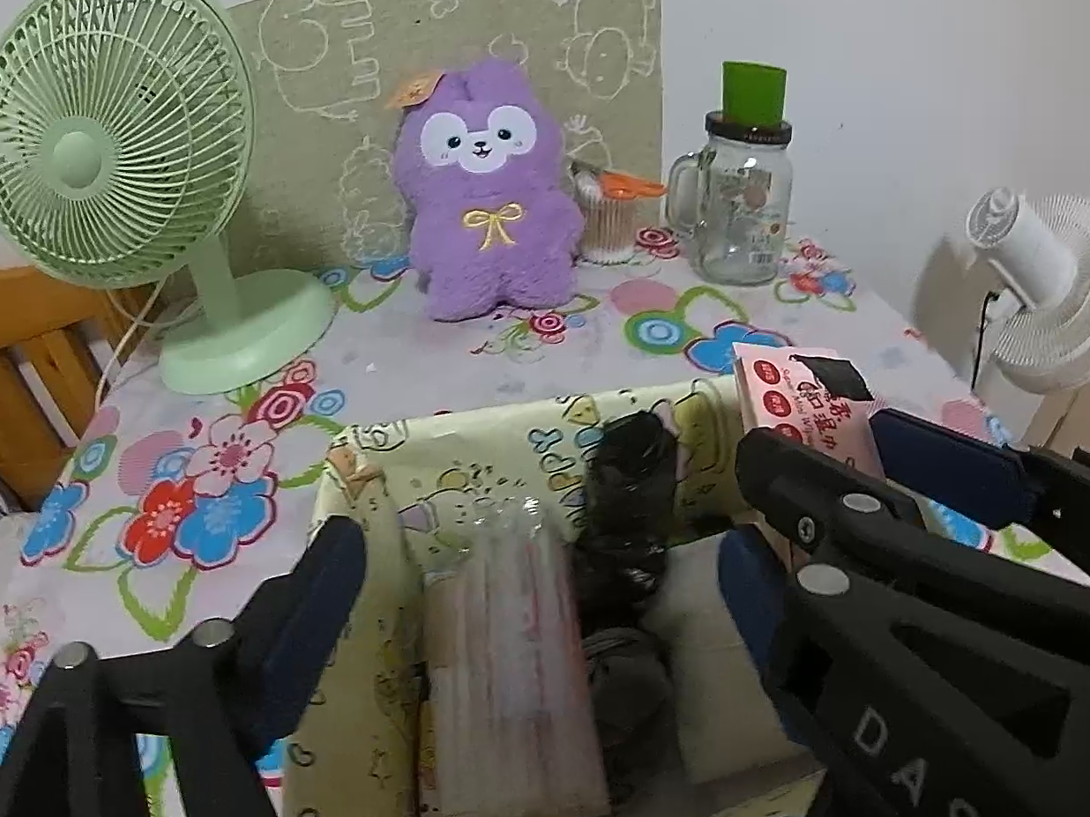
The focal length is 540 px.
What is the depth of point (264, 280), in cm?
45.2
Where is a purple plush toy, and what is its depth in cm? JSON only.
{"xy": [496, 234], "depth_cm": 38.7}
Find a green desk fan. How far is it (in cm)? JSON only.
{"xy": [114, 119], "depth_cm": 20.1}
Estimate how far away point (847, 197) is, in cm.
55.2
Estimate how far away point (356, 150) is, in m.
0.45
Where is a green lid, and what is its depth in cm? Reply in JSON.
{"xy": [755, 87], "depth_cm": 34.4}
